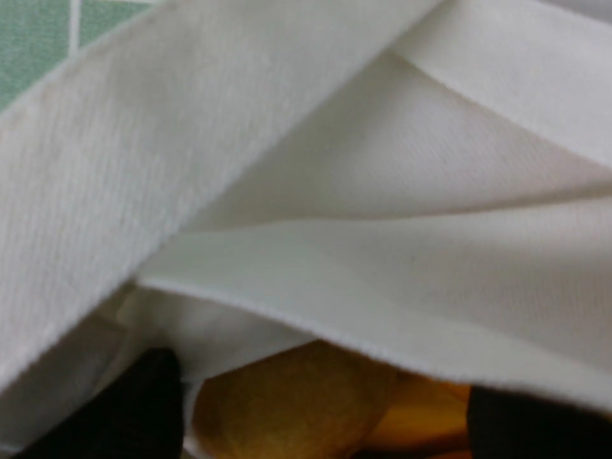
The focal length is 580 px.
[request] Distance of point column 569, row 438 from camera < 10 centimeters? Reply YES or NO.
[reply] YES
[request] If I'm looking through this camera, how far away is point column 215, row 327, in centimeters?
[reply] That's 12.1 centimeters.
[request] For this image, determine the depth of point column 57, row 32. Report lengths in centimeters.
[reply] Its depth is about 17.8 centimeters.
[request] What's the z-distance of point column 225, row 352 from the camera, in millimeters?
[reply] It's 122 millimeters away.
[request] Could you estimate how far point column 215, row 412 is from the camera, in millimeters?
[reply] Roughly 127 millimeters.
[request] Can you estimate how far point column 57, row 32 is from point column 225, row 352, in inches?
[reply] Close to 4.6 inches.
